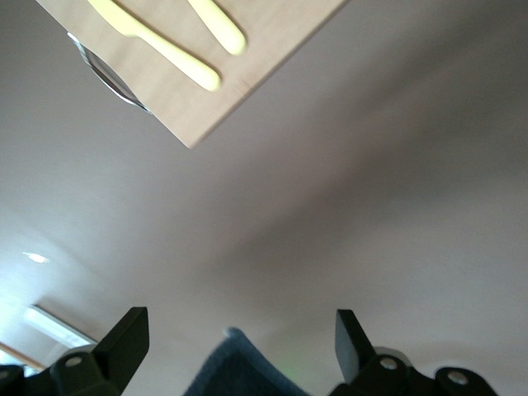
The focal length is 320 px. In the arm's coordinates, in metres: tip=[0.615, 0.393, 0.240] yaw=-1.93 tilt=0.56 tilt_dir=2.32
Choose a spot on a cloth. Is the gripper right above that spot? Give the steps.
Cloth: at (239, 371)
Spot straight below the gripper: (311, 131)
Gap right in the image ≈ 0.005 m (measured parallel to the ground, though from here the point appears left of the landing spot)
Gap up in the image ≈ -0.008 m
Image right, in the arm's axes = (cos(yaw), sin(yaw)) = (cos(-1.93), sin(-1.93)) = (-0.352, -0.936)
Image up, in the arm's axes = (-sin(yaw), cos(yaw)) = (0.936, -0.352)
Move = gap right · image right + gap up · image up = 0.005 · (-0.352, -0.936) + (-0.008) · (0.936, -0.352) = (-0.009, -0.002) m
Goal = tip + move = (0.615, 0.393) + (-0.009, -0.002) = (0.606, 0.391) m
Distance to move = √((-0.009)² + (-0.002)²) = 0.009 m
Lined up (within 0.02 m)? 0.009 < 0.02, so yes
